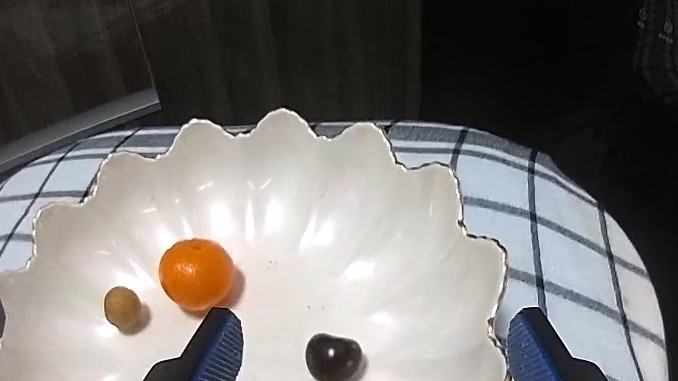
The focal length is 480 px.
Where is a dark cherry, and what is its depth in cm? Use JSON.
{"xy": [335, 359], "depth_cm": 22.6}
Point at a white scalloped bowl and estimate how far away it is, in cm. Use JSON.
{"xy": [339, 240], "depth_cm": 29.9}
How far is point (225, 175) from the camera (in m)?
0.315
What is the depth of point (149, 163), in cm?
30.2
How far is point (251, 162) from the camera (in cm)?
31.6
